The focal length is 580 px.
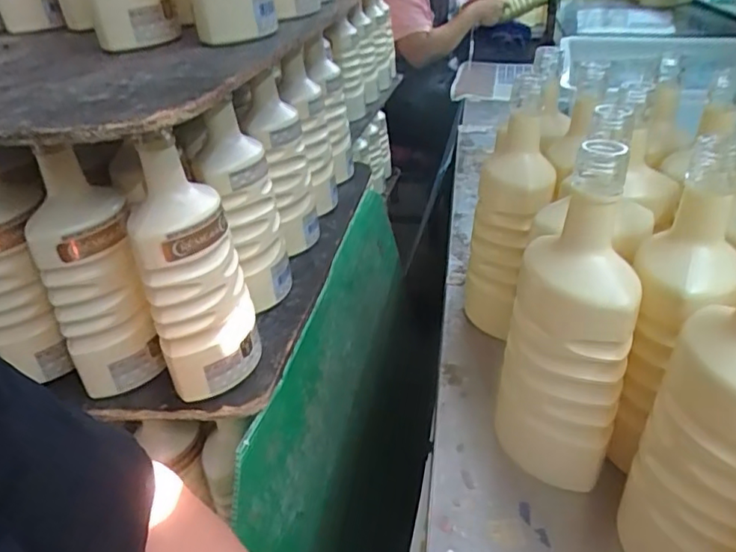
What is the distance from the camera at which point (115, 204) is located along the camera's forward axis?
48.8 cm

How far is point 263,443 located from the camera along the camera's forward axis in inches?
20.74

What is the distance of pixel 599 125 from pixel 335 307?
37.8 centimetres

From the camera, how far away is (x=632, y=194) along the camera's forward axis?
47.6 centimetres

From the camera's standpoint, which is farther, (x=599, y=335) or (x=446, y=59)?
(x=446, y=59)

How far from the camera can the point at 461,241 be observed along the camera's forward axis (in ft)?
2.404

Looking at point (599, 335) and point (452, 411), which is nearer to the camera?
point (599, 335)

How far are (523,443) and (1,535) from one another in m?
0.349

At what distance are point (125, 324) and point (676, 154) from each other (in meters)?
0.515

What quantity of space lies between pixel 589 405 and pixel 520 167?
0.211m

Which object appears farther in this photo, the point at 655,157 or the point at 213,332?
the point at 655,157

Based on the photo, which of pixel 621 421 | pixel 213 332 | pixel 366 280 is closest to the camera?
pixel 621 421

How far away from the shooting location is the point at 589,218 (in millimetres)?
370

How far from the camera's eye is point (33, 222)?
17.97 inches

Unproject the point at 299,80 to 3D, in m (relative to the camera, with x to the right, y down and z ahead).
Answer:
(-0.080, -0.229, 0.680)

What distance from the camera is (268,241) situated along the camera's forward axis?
1.955 feet

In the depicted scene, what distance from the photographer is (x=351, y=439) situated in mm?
746

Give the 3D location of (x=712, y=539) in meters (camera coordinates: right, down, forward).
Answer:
(0.195, 0.150, 0.330)

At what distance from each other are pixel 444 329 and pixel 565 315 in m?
0.244

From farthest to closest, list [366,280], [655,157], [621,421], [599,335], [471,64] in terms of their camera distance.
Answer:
[471,64], [366,280], [655,157], [621,421], [599,335]

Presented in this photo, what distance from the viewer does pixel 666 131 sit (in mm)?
536

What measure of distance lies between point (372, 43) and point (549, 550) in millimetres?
752

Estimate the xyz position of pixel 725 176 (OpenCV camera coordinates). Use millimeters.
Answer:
(217, -61, 353)
